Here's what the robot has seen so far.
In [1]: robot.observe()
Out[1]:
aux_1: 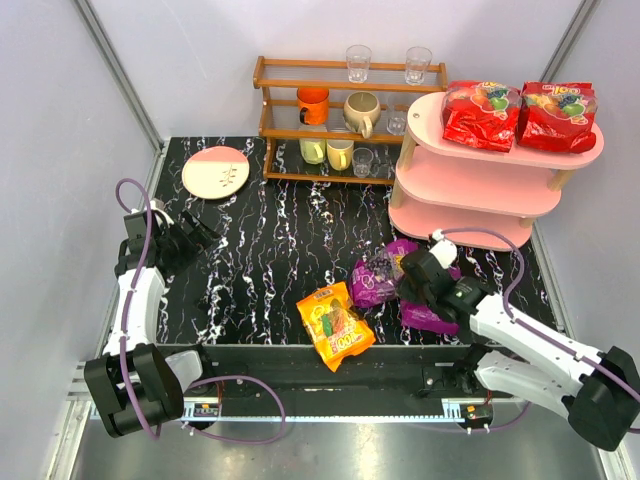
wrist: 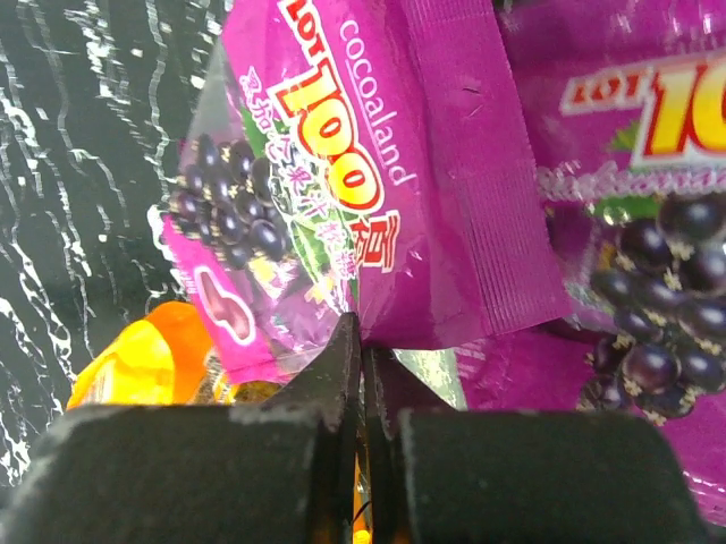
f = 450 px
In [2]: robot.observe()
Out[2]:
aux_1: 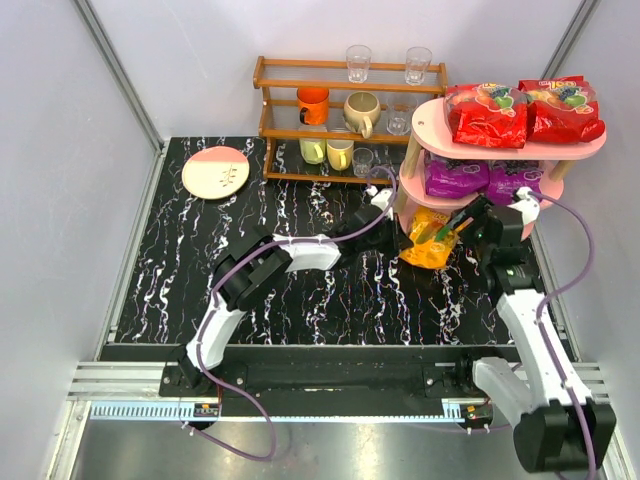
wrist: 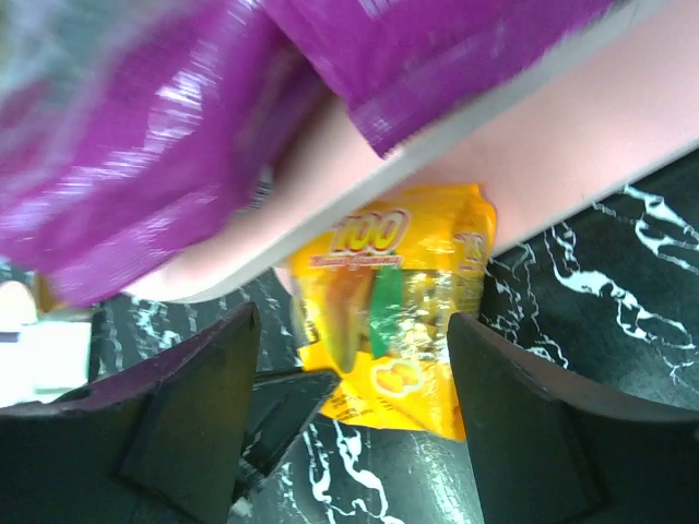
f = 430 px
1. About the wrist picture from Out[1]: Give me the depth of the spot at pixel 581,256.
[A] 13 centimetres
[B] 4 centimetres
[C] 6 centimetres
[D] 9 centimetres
A
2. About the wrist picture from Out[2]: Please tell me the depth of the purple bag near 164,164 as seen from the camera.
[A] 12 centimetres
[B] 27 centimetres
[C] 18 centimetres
A
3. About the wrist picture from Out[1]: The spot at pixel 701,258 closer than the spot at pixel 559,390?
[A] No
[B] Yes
B
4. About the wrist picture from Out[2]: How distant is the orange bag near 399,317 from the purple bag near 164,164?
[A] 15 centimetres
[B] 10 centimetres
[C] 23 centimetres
A
